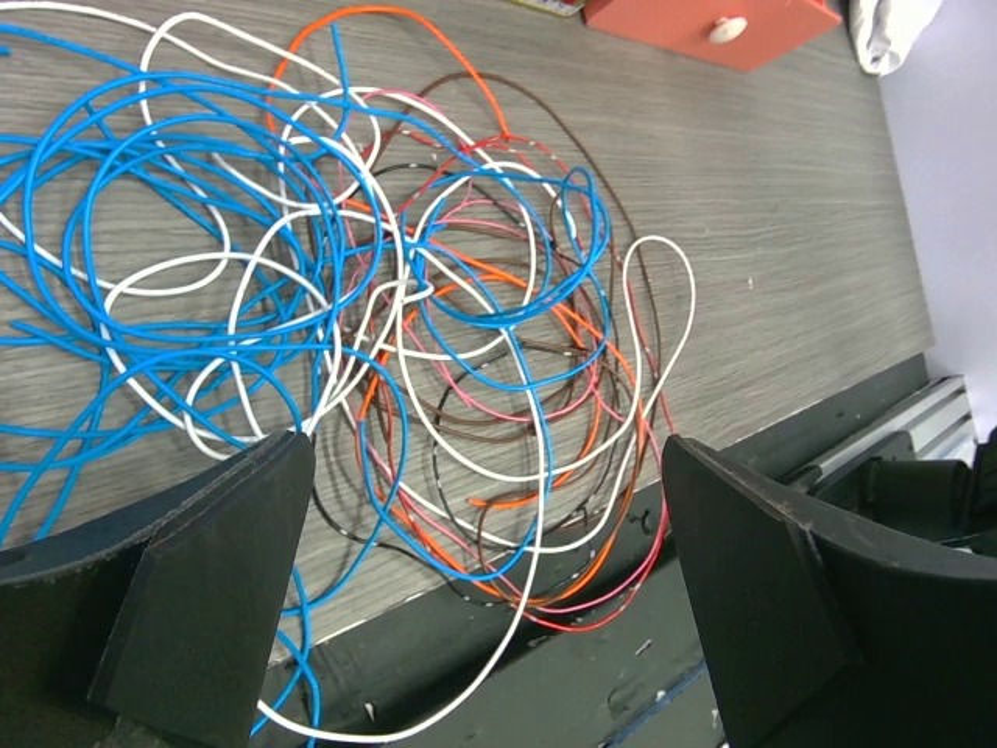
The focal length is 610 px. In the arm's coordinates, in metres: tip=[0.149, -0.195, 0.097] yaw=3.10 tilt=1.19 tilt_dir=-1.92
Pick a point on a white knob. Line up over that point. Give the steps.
White knob: pixel (728, 30)
Spot straight below the gripper: (348, 467)
Gap right in the picture ≈ 0.210 m
Gap up in the picture ≈ 0.264 m
Picture right, in the arm's axes = (cos(yaw), sin(yaw)) = (cos(3.10), sin(3.10)) = (-0.999, 0.042)
Picture up, in the arm's axes = (-sin(yaw), cos(yaw)) = (-0.042, -0.999)
Move = gap right * picture right + gap up * picture up = 0.210 * (-0.999, 0.042) + 0.264 * (-0.042, -0.999) = (-0.221, -0.255) m
New position = tip + move = (0.149, -0.195) + (-0.221, -0.255) = (-0.072, -0.450) m
Length of the move = sqrt((-0.221)^2 + (-0.255)^2) = 0.337 m
Lined up before the move (within 0.02 m)? 0.337 >= 0.02, so no
